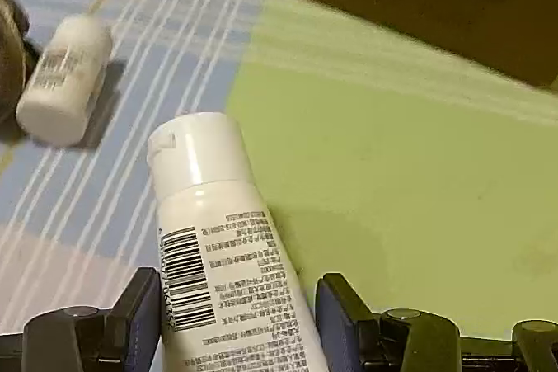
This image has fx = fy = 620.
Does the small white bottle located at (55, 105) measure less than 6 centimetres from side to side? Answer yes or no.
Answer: Yes.
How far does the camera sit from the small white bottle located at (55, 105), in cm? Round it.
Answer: 22 centimetres.
